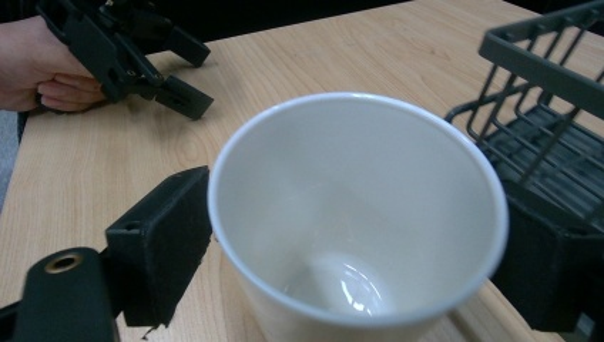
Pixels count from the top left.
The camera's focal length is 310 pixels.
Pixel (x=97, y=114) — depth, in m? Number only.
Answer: 0.271
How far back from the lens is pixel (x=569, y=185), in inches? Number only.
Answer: 6.7
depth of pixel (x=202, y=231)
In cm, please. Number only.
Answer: 8.6
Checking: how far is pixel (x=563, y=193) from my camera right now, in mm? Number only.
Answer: 169
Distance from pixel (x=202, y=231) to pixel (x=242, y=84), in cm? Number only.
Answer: 23.8
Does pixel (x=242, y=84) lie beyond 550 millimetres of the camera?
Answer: Nope.
